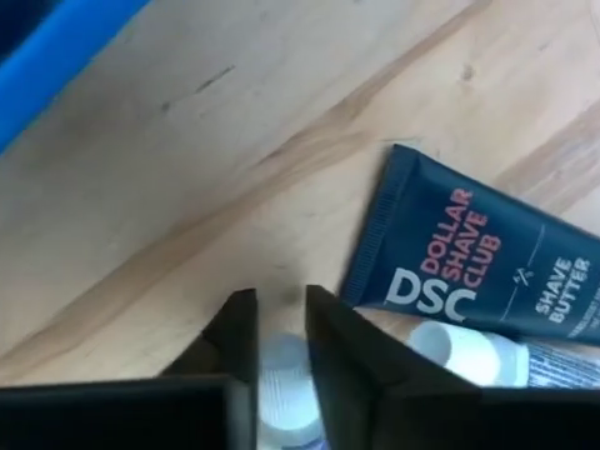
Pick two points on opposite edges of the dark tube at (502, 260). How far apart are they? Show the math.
True size ~ 3.7 cm
Endpoints: (489, 330), (514, 199)
Apparent size = sqrt((514 - 489)**2 + (330 - 199)**2) = 133 px
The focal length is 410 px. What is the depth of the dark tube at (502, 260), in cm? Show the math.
Depth = focal length * true size / apparent size = 410 * 3.7 / 133 = 11.4 cm
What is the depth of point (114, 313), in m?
0.102
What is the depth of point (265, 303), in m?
0.111
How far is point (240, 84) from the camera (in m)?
0.096
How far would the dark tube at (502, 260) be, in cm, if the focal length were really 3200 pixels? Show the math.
Depth = focal length * true size / apparent size = 3200 * 3.7 / 133 = 89.0 cm
